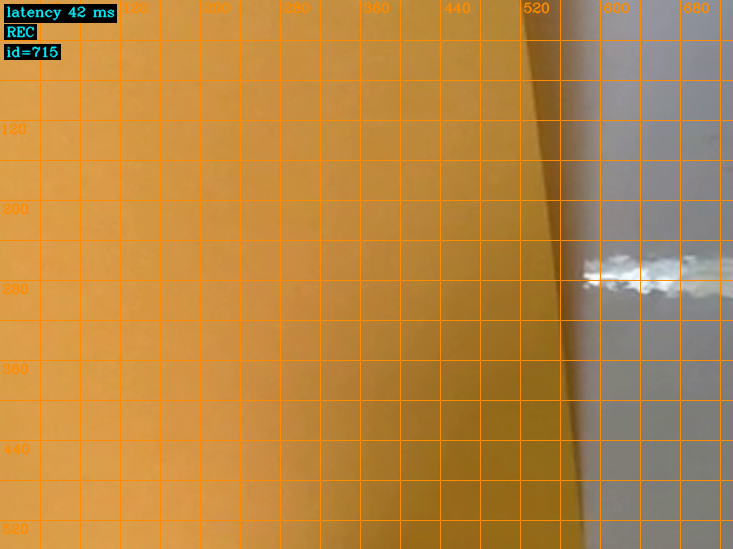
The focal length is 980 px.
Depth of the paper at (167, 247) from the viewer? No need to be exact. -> 0.09 meters.
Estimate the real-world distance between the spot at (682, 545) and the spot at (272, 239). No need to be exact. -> 0.04 meters.
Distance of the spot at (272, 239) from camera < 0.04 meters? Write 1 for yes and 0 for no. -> 0
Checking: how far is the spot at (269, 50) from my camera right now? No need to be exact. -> 0.08 meters.
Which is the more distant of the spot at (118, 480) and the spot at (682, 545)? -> The spot at (118, 480).
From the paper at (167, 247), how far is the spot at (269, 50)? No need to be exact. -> 0.02 meters.
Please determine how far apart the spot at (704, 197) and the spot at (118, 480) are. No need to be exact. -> 0.06 meters.
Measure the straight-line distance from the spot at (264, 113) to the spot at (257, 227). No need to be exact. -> 0.01 meters.
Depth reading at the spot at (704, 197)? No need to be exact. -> 0.07 meters.
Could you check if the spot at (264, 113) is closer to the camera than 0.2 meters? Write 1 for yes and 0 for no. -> 1
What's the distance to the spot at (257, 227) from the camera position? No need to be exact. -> 0.08 meters.
